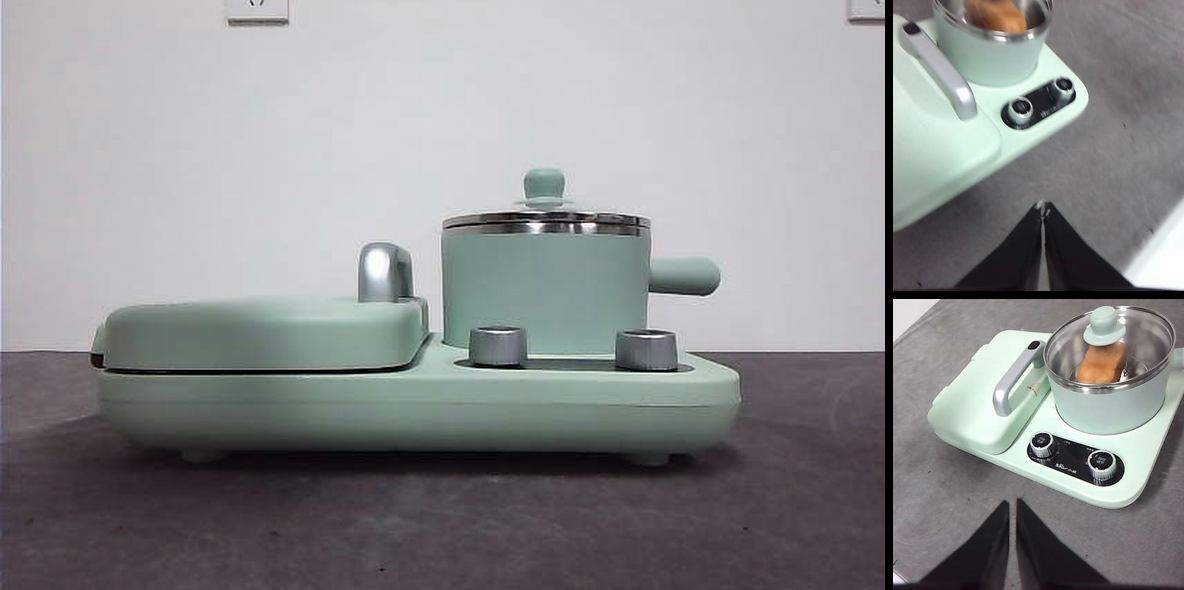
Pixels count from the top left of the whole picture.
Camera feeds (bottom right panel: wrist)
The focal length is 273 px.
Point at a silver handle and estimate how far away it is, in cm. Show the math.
Position in the image: (1014, 371)
Edge pixels: (995, 410), (1042, 341)
Size in pixels = sqrt((1042 - 995)^2 + (410 - 341)^2) = 83 px
Physical size: about 13.6 cm
Distance from the camera = focal length * physical size / size in pixels = 273 * 13.6 / 83 = 44.7 cm
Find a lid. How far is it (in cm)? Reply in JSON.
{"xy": [1106, 336], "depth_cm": 32.9}
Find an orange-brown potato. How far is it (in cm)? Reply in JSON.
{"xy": [1102, 362], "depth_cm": 34.7}
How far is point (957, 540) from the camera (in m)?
0.41
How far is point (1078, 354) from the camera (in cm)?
39.1
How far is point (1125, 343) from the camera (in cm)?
37.1
